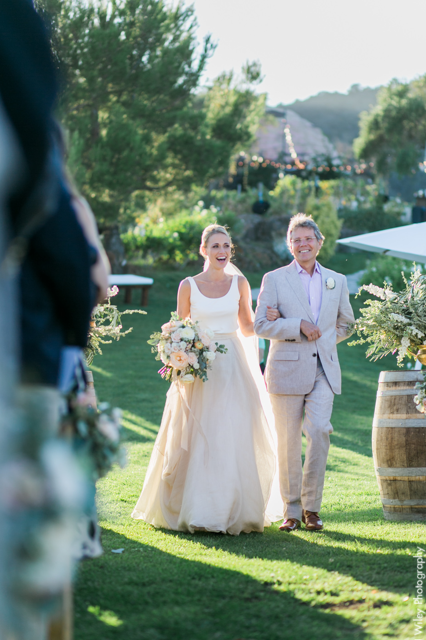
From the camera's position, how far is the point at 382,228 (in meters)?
29.2

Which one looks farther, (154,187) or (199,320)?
(154,187)

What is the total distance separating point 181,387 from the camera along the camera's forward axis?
17.5 ft

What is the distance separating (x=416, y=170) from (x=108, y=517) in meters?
34.5

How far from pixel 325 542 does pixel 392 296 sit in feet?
6.34

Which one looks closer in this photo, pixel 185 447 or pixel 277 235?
pixel 185 447

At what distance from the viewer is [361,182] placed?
34512 millimetres

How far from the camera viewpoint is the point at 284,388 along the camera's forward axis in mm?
5331

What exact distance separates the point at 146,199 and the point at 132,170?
2.76 meters

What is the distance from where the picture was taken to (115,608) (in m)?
3.29

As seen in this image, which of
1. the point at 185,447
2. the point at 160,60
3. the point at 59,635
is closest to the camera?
the point at 59,635

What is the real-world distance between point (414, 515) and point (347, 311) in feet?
5.44

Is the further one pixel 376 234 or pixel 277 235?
pixel 277 235

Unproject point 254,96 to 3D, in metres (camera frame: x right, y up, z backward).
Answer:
(1.21, 6.48, -19.77)

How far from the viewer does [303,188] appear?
1081 inches

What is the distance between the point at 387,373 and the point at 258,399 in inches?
40.3

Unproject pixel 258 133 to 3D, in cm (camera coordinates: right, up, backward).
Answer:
(360, 1475, -5399)

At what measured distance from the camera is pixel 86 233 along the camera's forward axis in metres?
2.16

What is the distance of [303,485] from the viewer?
5238 mm

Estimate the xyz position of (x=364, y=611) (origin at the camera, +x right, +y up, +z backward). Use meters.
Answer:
(0.73, -1.41, -3.31)

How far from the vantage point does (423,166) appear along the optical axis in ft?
117

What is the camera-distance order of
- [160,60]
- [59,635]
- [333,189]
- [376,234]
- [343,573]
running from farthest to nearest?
[333,189] → [160,60] → [376,234] → [343,573] → [59,635]

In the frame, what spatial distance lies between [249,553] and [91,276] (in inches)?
109
